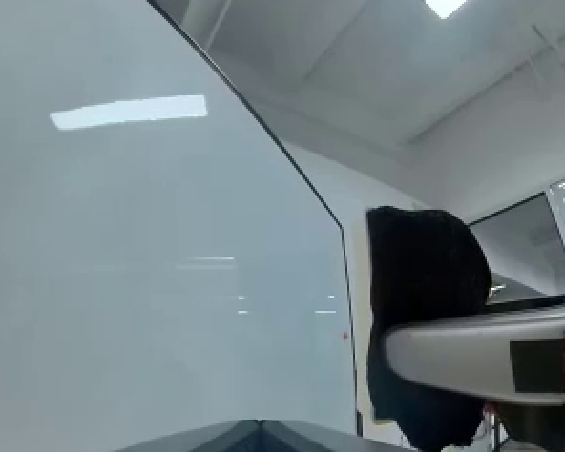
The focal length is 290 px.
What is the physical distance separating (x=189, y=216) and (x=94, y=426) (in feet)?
0.88

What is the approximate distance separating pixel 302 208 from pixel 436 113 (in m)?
2.80

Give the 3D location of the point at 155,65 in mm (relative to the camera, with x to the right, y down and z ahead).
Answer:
(-178, -238, 383)

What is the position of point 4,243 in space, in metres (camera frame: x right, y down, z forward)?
(-0.208, 0.004, 0.166)

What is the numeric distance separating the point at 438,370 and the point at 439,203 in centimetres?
331.1

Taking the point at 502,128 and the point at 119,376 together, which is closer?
the point at 119,376

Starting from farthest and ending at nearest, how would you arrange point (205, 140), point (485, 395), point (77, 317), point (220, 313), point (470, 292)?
point (205, 140) > point (220, 313) > point (77, 317) > point (470, 292) > point (485, 395)

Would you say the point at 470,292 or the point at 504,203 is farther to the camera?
the point at 504,203

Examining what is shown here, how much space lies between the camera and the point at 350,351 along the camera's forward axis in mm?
955

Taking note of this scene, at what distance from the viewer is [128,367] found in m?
0.23

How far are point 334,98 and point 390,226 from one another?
2.85m

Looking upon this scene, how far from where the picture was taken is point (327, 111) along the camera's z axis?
2622 mm

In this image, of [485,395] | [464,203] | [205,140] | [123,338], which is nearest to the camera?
[485,395]

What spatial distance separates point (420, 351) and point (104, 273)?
0.26m

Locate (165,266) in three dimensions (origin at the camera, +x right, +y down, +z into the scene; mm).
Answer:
(-133, 43, 310)

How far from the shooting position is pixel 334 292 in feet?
3.04

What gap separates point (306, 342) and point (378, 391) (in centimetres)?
52.9

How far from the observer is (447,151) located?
2921 millimetres

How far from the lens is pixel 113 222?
0.26 m

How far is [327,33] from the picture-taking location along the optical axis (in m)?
2.00

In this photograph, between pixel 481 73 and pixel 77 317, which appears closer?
pixel 77 317

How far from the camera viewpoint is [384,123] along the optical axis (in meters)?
2.95

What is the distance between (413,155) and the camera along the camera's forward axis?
10.507ft
